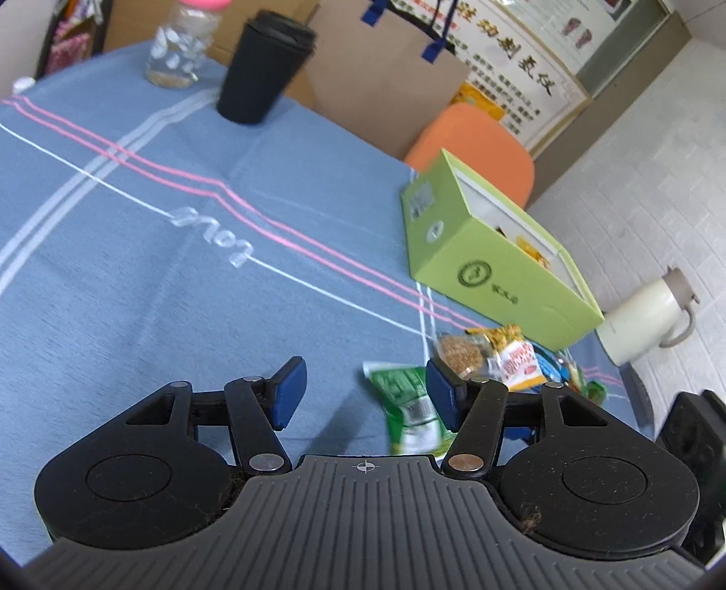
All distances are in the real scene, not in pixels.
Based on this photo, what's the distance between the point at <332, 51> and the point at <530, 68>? Roughly 26.2 inches
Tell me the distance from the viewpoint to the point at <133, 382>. Roughly 5.2 inches
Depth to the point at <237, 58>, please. Roughly 10.8 inches
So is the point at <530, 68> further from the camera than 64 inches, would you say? No
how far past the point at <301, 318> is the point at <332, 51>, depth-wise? Roughly 17.6 inches
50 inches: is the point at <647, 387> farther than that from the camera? No
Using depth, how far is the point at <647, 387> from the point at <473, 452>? Roughly 33.4 inches
